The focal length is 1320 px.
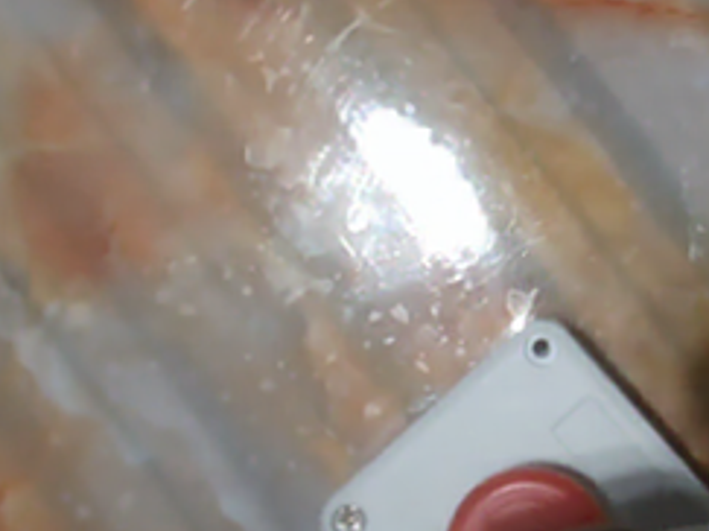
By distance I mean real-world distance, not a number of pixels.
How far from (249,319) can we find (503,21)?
11.0cm

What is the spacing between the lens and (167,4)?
381 millimetres

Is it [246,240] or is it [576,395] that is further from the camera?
[246,240]

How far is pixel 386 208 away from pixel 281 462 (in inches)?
2.99

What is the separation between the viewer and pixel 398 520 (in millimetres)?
302

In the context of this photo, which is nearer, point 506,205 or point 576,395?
point 576,395

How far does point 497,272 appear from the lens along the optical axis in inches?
14.51

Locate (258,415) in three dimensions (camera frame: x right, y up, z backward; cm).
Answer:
(-2.6, -4.2, -37.7)

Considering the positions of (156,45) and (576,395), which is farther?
(156,45)

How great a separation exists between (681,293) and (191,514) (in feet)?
0.489

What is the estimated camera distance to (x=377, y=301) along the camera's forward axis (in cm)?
37.3

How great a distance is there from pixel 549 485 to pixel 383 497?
47 mm

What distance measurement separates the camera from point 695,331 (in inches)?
14.24

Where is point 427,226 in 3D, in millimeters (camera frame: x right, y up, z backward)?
(20, 11, -371)

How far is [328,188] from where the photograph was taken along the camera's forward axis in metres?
0.375

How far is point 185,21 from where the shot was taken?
14.99 inches

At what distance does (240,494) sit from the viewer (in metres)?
0.377

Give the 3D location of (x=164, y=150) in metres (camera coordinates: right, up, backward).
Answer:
(-0.053, 0.033, -0.381)

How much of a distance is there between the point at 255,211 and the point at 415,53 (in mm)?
63

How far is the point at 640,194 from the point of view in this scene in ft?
1.194
